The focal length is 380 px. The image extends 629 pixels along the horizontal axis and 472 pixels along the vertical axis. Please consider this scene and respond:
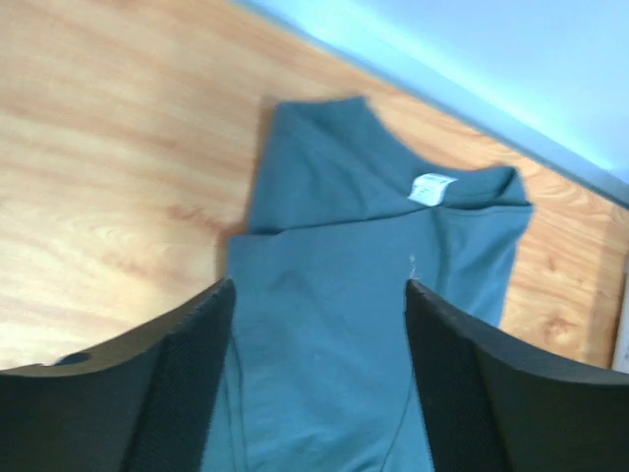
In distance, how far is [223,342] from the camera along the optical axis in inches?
5.17

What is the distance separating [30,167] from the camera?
0.644 ft

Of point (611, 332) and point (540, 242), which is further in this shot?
point (611, 332)

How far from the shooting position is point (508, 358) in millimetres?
75

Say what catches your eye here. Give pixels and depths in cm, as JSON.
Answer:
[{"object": "small white label", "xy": [432, 188], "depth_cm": 30.2}]

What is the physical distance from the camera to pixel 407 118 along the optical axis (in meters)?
0.294

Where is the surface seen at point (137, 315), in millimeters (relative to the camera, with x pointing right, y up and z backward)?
(-110, -46, -227)

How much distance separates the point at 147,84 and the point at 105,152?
0.149 ft

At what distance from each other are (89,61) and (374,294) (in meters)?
0.232

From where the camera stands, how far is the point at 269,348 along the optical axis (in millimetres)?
258

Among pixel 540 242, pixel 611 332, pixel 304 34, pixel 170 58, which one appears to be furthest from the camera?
pixel 611 332

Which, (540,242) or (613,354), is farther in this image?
(613,354)

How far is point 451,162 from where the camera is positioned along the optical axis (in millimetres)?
318

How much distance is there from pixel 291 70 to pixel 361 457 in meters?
0.289

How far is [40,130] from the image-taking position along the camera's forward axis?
0.196 meters

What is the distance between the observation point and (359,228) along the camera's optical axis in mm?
278

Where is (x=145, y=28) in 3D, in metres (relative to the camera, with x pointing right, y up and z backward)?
(-0.098, 0.118, -0.211)

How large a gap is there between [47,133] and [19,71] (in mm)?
31
